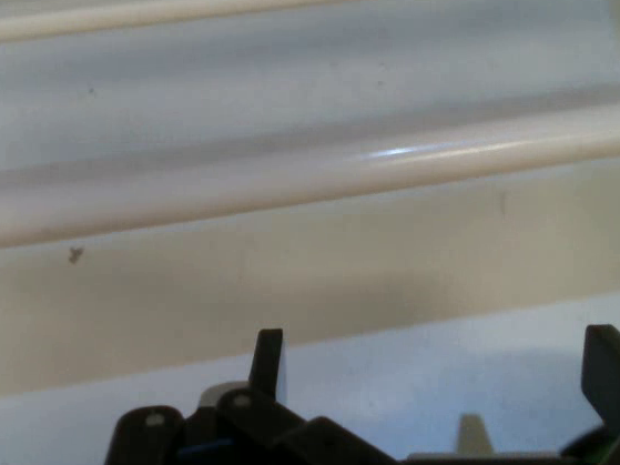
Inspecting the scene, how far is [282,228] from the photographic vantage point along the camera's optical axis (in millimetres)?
296

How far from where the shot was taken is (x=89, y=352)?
0.887ft

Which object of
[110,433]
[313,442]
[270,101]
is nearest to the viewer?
[313,442]

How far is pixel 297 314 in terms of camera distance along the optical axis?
0.912 ft

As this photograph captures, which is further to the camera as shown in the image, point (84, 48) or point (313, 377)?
point (84, 48)

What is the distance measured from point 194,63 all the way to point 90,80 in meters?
0.051

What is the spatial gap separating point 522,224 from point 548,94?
0.241ft

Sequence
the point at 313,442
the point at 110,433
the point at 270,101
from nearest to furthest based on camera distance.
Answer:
the point at 313,442, the point at 110,433, the point at 270,101

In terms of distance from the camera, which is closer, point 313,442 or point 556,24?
point 313,442

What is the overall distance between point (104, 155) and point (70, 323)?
81mm

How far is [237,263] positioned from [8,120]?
0.134m

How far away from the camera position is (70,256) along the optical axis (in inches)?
11.38

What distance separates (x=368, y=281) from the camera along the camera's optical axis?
0.933 feet

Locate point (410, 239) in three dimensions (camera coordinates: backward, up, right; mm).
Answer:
(-293, -3, 44)

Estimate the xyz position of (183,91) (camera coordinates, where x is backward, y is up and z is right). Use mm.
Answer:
(-329, 69, -62)

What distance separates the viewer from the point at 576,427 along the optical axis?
0.257m

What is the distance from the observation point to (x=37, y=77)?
13.04 inches

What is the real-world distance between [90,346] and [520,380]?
0.563 ft

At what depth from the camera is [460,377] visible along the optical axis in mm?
266

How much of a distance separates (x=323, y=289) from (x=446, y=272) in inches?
2.09

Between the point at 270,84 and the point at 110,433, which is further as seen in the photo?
the point at 270,84

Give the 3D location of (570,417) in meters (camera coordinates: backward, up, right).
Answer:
(-0.259, -0.071, 0.099)

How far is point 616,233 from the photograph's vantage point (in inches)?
11.60
